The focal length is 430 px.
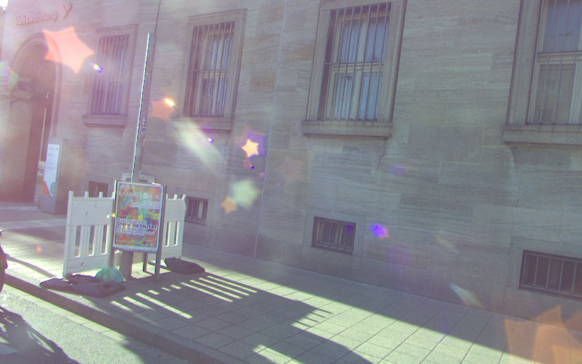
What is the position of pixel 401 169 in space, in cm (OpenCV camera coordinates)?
(177, -18, 700)

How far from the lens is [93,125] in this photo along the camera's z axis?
11.3 metres

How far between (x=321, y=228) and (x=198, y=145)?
3.30 metres

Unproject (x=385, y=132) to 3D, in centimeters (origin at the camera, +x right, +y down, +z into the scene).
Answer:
(154, -77, 709)

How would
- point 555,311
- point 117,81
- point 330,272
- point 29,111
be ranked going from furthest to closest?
point 29,111, point 117,81, point 330,272, point 555,311

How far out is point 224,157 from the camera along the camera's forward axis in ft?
29.5

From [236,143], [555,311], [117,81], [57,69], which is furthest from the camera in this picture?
[57,69]

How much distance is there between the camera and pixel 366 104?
7.79m

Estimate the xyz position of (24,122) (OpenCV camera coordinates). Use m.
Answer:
(-8.57, -1.84, 14.15)

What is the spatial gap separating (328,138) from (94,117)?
6.67 meters

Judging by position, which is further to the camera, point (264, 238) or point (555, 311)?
point (264, 238)

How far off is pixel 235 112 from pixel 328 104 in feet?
6.87

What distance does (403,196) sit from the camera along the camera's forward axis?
273 inches

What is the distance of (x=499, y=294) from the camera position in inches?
239

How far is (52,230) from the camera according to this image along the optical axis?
9.40 m

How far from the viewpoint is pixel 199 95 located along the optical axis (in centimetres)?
990

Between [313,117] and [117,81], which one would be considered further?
[117,81]

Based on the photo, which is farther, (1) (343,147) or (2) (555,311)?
(1) (343,147)

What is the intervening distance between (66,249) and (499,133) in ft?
24.0

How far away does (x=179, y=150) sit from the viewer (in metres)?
9.69

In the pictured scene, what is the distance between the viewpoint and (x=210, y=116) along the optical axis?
9225 millimetres

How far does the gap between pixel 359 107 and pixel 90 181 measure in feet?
24.6

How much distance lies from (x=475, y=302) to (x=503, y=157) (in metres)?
2.05
